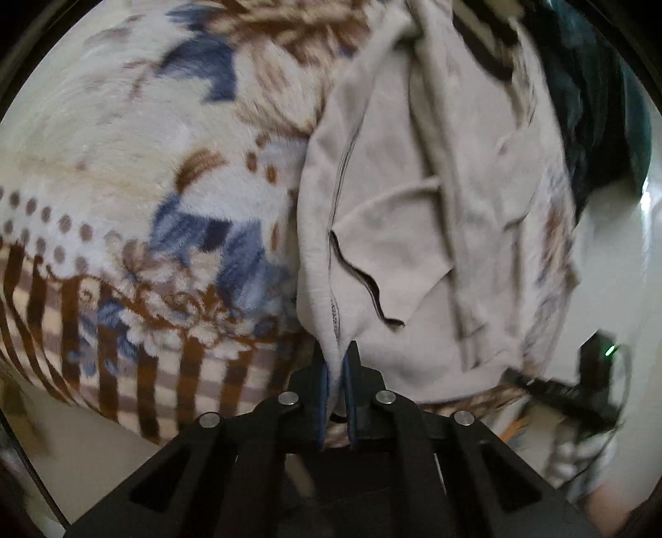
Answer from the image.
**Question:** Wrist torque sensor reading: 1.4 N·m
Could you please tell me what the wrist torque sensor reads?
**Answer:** The wrist torque sensor reads 1.4 N·m.

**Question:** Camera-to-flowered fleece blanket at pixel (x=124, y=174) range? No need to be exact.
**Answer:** 5 inches

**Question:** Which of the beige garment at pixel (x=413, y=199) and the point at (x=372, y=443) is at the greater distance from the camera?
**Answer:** the beige garment at pixel (x=413, y=199)

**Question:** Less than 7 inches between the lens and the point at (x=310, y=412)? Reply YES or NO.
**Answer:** YES

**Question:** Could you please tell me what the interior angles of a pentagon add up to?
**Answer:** The interior angles of a pentagon add up to 540 degrees.

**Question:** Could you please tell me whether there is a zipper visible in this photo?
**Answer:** Yes, there is.

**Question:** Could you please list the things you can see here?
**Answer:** Beige garment, floral blanket, black gripper, dark cloth, dark device with a green light, gloved hand.

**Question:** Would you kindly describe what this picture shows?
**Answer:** A black two-fingered gripper is positioned at the edge of a beige zip-up garment lying on a floral blanket, with another dark device and a gloved hand at the right.

